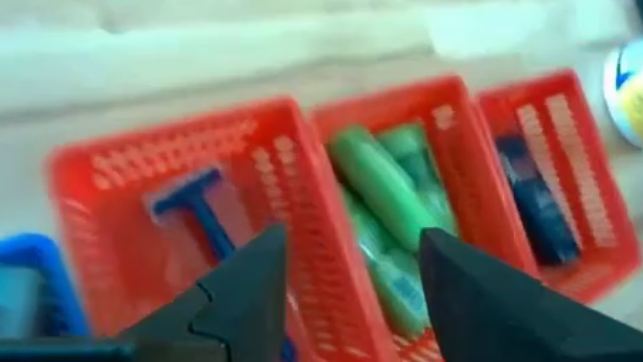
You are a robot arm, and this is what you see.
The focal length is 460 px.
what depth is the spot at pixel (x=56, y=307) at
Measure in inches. Around 6.7 inches.
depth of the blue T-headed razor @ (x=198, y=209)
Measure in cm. Roughly 25.6 centimetres from the viewpoint.
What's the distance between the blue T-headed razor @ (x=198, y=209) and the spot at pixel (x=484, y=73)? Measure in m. That's roughly 0.303 metres.
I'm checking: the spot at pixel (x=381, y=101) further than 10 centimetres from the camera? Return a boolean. True
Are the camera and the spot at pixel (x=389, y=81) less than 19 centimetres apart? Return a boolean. False
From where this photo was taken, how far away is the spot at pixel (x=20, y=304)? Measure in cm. 15.5 centimetres.
